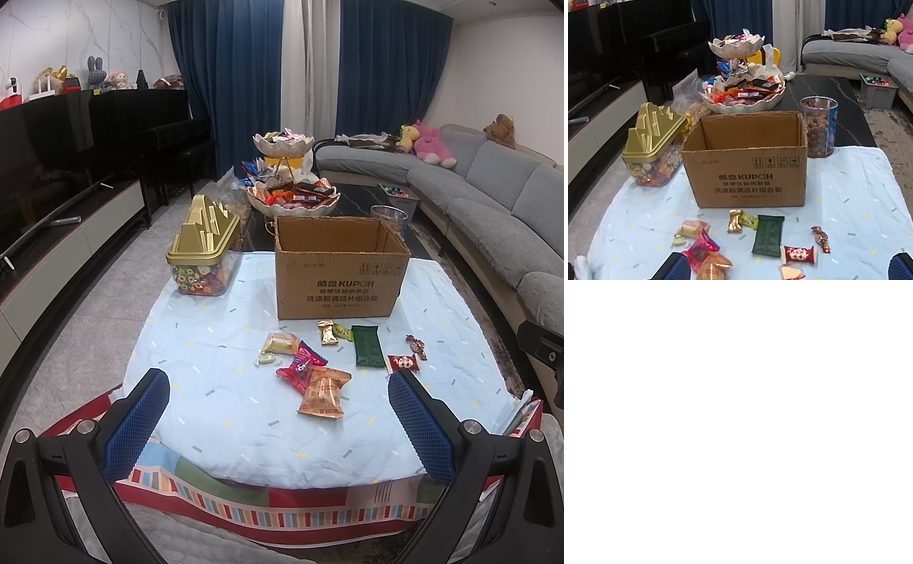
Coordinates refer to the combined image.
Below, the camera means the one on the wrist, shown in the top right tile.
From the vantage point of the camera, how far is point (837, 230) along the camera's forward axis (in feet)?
1.33

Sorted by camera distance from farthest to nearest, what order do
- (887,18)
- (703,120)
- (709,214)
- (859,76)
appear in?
(887,18), (859,76), (703,120), (709,214)

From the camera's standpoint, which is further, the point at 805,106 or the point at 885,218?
the point at 805,106

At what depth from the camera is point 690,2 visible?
8.836 ft

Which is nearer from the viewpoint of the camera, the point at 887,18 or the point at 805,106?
the point at 805,106

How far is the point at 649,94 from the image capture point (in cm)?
196.9

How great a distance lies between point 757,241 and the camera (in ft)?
1.36

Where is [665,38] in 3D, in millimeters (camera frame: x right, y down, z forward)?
(-660, -870, 1869)

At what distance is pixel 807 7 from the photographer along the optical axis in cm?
241.0

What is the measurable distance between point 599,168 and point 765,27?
214.6 cm

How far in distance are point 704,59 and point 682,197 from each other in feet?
7.43

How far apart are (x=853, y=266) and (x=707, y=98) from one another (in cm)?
62.7

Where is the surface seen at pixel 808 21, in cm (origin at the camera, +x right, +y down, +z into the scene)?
(70.3, -139.6, 249.3)

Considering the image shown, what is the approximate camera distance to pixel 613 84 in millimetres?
1832

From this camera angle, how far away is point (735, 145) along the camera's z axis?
58.7 cm

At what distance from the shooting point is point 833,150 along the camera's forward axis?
62.6 cm

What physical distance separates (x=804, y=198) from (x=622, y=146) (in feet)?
5.39
